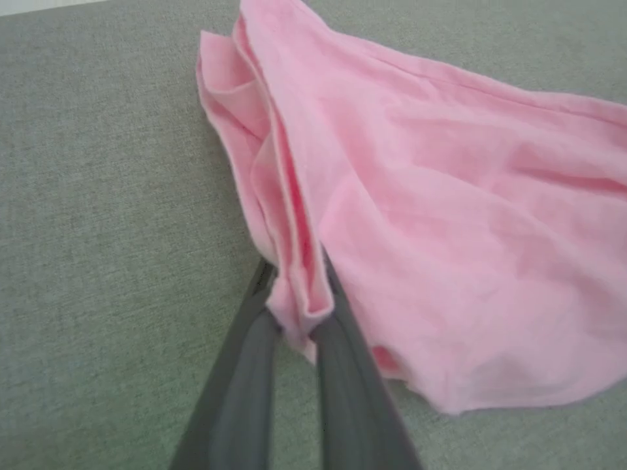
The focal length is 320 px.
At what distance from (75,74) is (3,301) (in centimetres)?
11.9

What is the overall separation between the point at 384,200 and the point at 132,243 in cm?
11.6

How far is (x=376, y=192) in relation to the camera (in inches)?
6.26

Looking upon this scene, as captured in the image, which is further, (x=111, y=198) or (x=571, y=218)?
(x=571, y=218)

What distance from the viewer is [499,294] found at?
0.160 m

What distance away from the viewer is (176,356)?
12.0 cm

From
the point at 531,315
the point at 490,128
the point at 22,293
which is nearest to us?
the point at 22,293

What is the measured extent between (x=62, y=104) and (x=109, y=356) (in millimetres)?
124

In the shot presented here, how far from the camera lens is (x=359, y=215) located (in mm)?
147

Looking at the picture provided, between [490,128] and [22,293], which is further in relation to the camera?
[490,128]

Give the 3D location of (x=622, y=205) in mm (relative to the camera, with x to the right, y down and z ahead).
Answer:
(174, -16, 192)

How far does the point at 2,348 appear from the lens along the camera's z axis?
0.106m

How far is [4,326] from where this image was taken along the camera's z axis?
0.354ft

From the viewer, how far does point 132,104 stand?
0.153 m

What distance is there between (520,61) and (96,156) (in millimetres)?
293

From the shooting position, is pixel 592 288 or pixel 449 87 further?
pixel 449 87

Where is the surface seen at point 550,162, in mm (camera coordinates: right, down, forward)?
(133, -41, 191)

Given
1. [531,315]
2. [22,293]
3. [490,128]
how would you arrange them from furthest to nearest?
1. [490,128]
2. [531,315]
3. [22,293]

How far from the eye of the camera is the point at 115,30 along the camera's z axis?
170 mm

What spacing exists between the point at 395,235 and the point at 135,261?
0.375 feet

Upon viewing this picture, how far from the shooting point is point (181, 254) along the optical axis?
0.133 metres

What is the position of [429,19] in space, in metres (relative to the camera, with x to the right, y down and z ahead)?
(0.085, -0.160, 0.240)

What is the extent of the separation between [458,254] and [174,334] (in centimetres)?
13.3
